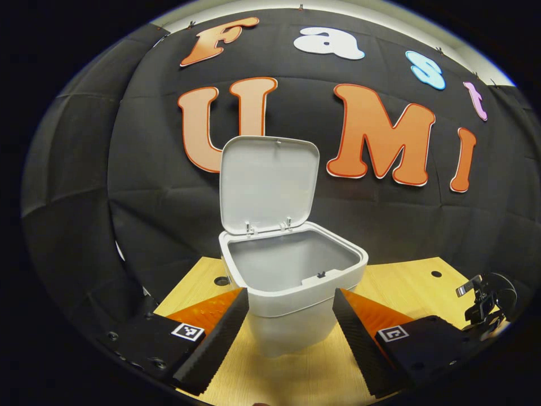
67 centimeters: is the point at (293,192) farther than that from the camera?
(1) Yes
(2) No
(2)
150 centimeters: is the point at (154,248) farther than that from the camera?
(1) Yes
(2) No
(2)
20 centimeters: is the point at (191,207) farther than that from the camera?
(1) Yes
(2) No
(1)
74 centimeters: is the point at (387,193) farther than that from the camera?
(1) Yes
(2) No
(2)
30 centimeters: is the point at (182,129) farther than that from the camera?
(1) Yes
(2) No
(1)
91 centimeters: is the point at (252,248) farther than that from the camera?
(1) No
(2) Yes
(1)
